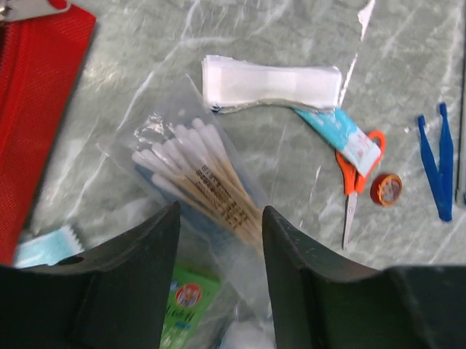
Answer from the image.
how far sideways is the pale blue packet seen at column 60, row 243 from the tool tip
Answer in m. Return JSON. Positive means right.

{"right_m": -0.08}

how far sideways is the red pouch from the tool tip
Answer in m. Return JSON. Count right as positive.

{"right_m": -0.07}

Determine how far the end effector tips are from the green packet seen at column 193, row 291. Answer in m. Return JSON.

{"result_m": 0.05}

